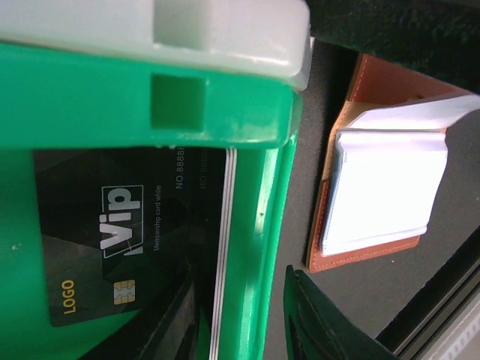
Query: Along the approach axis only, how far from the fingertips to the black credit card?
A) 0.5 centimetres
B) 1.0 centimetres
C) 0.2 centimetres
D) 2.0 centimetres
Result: D
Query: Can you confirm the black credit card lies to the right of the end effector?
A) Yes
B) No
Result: B
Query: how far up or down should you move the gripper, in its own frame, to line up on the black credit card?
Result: 1.3 centimetres up
